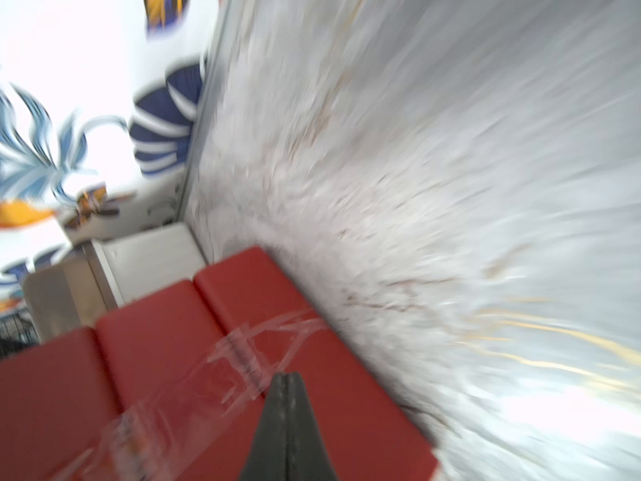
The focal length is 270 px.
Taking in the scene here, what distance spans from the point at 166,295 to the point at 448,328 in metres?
0.192

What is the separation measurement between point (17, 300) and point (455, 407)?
72.3 cm

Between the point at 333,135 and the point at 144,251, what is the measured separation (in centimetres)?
33.9

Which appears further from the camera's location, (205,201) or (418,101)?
(205,201)

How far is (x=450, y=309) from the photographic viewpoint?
15.3cm

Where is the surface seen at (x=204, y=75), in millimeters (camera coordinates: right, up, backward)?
(-125, 165, -271)

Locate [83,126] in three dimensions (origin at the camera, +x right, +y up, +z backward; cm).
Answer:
(-25.5, 11.4, -25.7)

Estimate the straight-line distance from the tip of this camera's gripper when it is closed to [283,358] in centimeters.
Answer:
10.4

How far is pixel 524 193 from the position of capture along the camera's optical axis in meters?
0.116

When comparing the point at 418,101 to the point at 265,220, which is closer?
the point at 418,101

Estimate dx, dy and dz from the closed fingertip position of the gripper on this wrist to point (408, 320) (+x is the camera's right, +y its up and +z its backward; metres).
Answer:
(0.064, 0.003, -0.080)

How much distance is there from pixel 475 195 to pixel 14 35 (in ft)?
1.056

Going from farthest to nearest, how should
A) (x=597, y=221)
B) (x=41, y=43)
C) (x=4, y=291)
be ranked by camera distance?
1. (x=4, y=291)
2. (x=41, y=43)
3. (x=597, y=221)

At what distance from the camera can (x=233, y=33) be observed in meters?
0.204

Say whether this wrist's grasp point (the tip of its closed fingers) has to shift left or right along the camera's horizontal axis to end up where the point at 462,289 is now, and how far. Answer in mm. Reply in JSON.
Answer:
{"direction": "right", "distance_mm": 81}

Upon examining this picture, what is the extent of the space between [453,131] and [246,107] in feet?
0.541

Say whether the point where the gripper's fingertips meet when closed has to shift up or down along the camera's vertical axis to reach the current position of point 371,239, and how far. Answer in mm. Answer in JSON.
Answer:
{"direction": "up", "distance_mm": 50}

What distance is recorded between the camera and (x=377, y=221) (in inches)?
6.57

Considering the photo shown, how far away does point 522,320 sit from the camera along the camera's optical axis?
0.132m

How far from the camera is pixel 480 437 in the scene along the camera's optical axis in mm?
167

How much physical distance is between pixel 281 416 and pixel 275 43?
0.200 m

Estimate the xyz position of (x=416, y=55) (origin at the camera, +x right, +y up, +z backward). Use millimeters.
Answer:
(42, 77, -125)

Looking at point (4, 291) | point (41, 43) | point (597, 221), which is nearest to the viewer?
point (597, 221)

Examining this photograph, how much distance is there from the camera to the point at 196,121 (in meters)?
0.304

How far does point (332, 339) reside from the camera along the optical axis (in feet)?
0.712

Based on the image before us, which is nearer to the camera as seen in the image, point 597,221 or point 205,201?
point 597,221

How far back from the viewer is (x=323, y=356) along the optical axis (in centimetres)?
20.5
